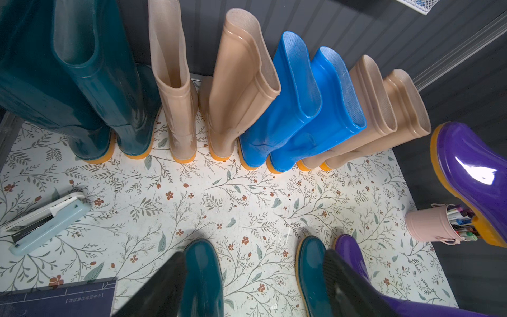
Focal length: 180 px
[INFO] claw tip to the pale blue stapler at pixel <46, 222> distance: 39.7 cm
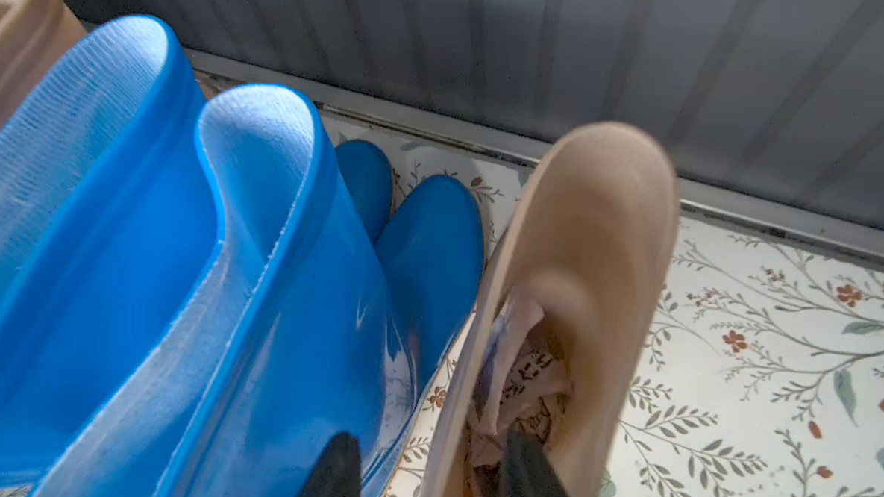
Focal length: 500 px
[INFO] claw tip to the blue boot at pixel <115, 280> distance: 14.0 cm
